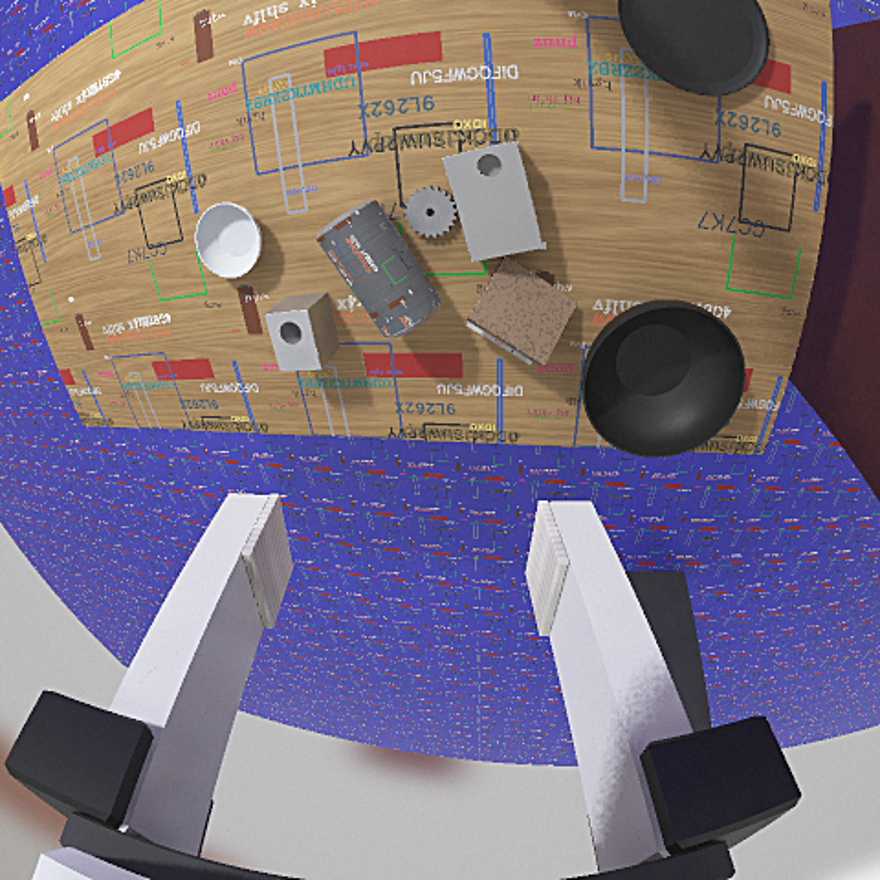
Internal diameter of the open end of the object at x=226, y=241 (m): 0.081
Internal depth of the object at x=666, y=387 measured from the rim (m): 0.056
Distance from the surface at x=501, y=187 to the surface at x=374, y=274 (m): 0.132
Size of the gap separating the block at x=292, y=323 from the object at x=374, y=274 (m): 0.044
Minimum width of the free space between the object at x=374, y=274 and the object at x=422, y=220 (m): 0.013
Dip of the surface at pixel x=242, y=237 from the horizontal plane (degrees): 1
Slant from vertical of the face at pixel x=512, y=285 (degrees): 52
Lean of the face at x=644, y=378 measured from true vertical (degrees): 90
